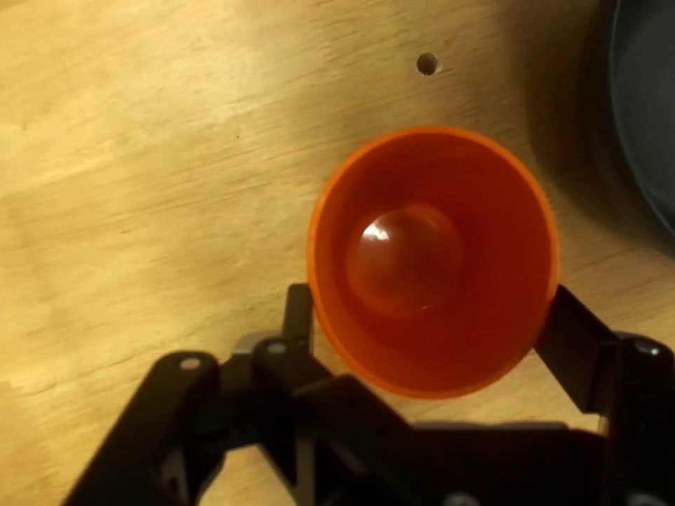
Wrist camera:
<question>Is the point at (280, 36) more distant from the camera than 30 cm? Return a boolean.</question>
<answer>False</answer>
